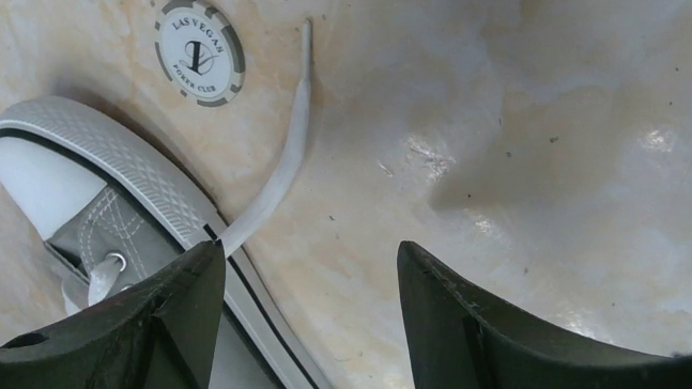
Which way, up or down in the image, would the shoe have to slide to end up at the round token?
up
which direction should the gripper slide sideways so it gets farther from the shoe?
right
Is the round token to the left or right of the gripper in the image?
left
